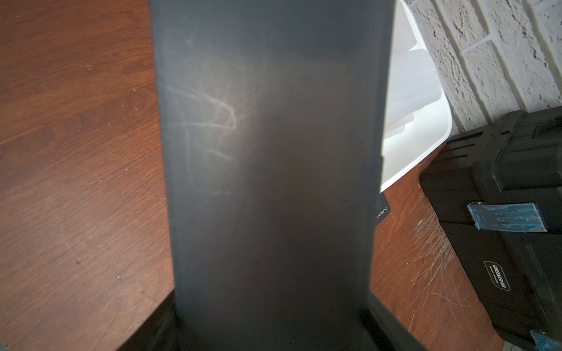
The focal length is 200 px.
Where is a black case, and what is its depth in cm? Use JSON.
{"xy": [498, 163], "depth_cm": 28.8}
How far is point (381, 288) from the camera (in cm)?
32.6
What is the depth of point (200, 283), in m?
0.06
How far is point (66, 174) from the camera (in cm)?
19.3
